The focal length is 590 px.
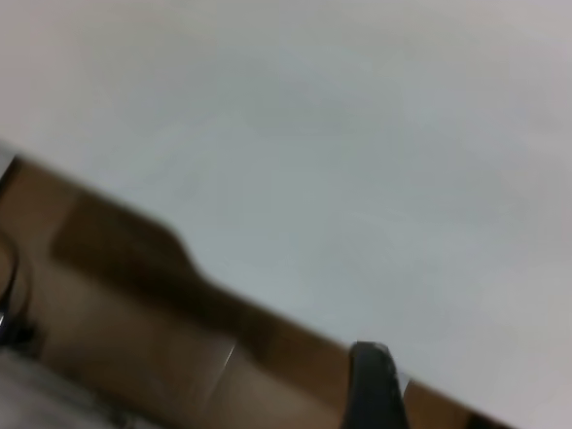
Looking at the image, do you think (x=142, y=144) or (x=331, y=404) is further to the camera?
(x=331, y=404)

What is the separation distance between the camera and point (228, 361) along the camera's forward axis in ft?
4.553

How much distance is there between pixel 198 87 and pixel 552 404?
1.225 feet

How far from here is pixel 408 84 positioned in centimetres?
50.8

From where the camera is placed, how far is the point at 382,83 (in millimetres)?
508

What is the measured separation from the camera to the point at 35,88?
51.1 centimetres

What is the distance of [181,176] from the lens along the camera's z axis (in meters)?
0.489

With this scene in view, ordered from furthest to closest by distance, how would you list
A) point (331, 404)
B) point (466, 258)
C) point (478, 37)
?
point (331, 404) > point (478, 37) > point (466, 258)

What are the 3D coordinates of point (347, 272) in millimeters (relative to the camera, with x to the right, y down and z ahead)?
(49, 46, 467)

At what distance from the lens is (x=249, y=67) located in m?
0.514

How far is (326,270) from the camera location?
18.39 inches

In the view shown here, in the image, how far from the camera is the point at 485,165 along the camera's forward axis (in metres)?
0.489

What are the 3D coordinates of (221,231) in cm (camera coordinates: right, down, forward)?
(-5.2, 1.3, 47.6)

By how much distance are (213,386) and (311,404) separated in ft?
0.757

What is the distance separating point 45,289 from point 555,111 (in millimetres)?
1262

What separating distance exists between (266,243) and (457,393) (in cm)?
18.2

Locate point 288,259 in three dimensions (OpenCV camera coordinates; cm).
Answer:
(0.2, 3.6, 47.0)

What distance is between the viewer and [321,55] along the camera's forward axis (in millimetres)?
515

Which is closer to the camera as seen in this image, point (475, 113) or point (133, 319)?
point (475, 113)

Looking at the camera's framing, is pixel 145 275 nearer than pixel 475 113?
No

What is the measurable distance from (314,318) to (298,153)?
137mm

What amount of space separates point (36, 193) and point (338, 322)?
49.00 inches

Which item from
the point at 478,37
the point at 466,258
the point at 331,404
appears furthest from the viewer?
the point at 331,404
